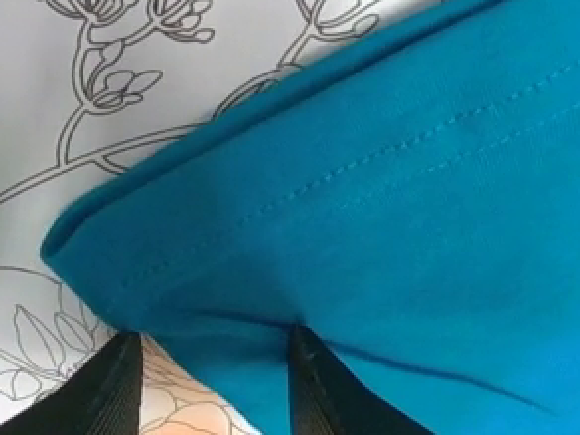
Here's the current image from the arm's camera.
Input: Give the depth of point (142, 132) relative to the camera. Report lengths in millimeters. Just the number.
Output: 122
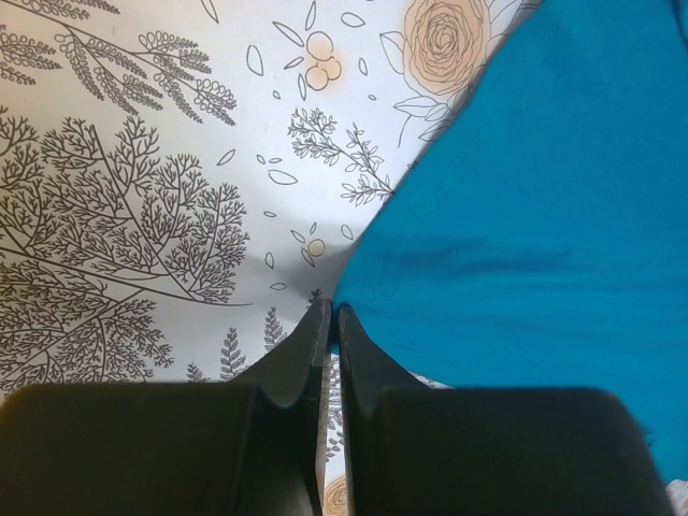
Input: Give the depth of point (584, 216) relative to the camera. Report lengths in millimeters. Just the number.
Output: 245
